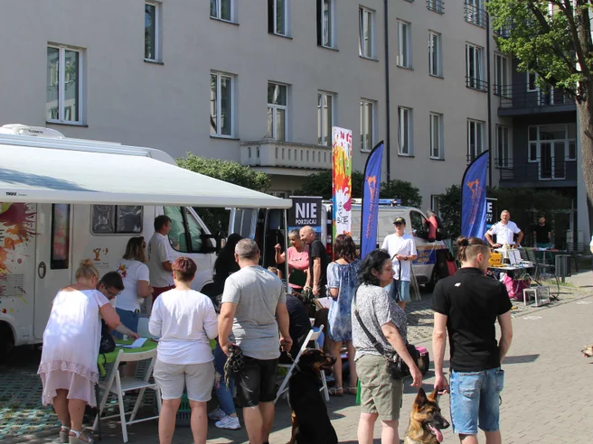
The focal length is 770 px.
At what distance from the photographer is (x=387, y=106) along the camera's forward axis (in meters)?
26.5

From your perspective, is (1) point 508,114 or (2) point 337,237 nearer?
(2) point 337,237

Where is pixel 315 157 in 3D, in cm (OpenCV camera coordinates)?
(56, -188, 2243)

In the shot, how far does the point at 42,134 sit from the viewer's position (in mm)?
10032

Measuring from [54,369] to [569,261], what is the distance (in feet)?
57.2

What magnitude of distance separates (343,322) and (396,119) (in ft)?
66.2

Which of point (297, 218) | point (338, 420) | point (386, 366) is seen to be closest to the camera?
point (386, 366)

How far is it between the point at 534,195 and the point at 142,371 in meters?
25.1

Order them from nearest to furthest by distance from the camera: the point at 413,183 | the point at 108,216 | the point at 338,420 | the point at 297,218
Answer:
the point at 338,420 → the point at 108,216 → the point at 297,218 → the point at 413,183

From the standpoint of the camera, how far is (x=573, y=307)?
592 inches

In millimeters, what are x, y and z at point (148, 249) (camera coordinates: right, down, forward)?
(-2006, 374, 10361)

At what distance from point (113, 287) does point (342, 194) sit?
496 centimetres

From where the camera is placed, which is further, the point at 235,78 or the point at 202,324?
the point at 235,78

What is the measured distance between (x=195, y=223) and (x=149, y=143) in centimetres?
713

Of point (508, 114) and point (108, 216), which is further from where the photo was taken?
point (508, 114)

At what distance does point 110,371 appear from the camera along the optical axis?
6793 mm

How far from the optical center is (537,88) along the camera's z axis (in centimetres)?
3557

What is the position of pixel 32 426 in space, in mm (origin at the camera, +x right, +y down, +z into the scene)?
(-2399, 1858, 6902)

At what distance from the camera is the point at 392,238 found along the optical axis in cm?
1272

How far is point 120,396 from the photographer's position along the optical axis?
21.1 feet

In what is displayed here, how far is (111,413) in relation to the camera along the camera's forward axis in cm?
738

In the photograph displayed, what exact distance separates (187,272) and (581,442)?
138 inches

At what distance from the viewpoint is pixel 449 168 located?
30.5m
